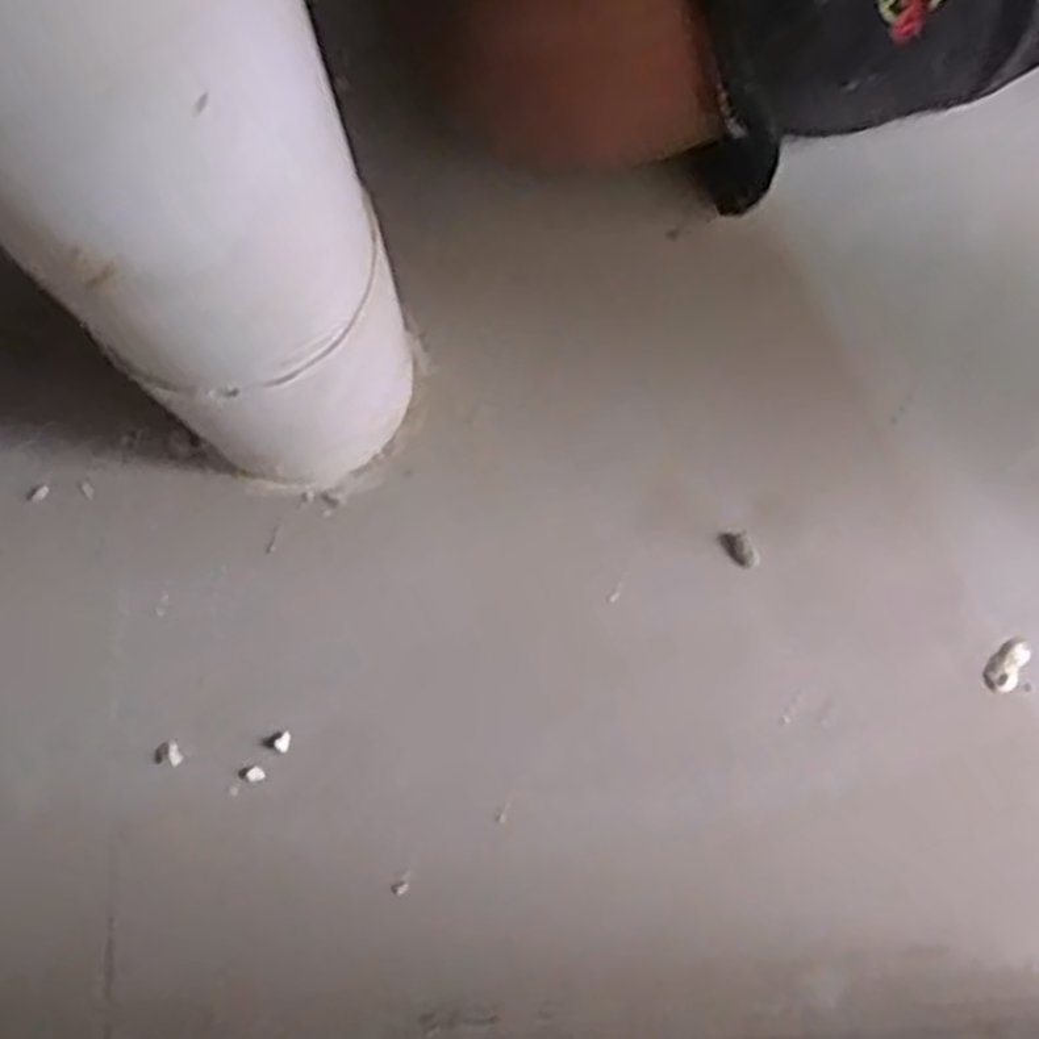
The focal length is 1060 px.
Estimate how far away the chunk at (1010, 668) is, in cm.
41.2
